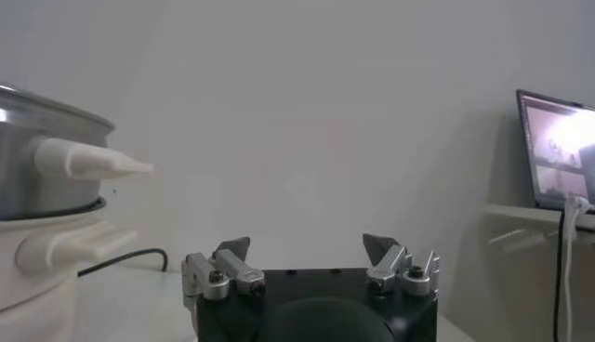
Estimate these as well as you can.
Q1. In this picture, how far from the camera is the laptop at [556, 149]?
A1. 25.7 inches

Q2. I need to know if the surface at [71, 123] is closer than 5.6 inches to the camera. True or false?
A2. false

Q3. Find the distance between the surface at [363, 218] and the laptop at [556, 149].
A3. 17.5 inches

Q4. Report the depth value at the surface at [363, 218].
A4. 25.3 inches

